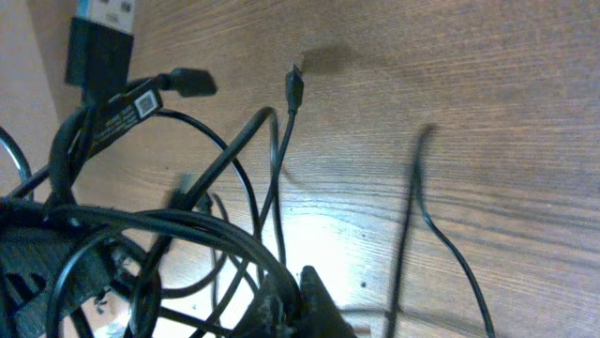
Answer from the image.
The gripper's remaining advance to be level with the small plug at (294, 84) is 167 millimeters.
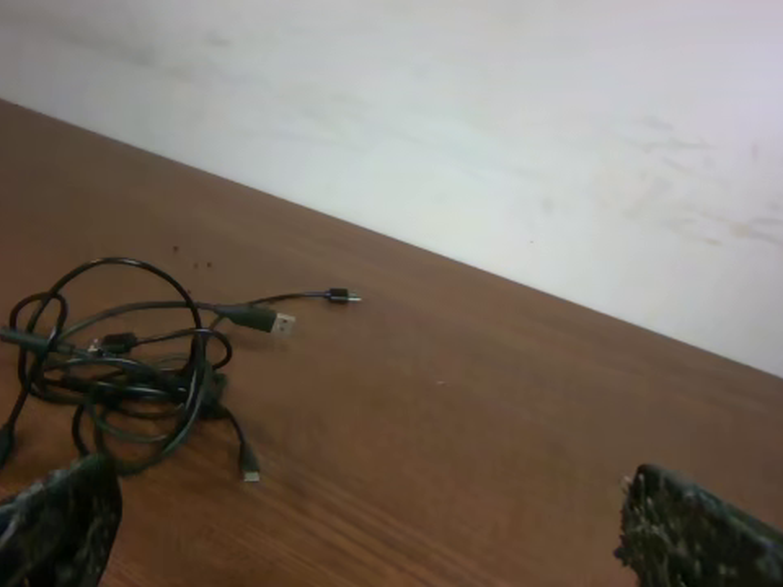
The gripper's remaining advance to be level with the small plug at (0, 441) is 153 millimeters.
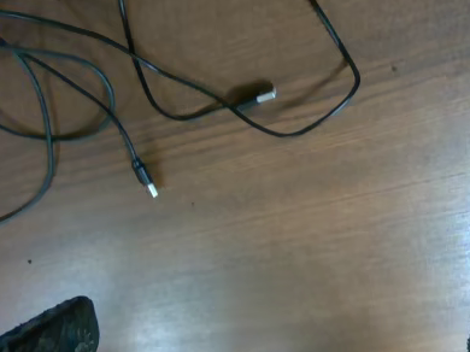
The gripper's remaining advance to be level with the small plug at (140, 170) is 225 millimeters.
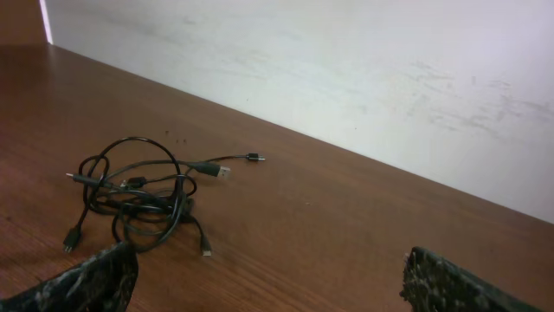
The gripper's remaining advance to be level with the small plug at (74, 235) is 152 millimeters.
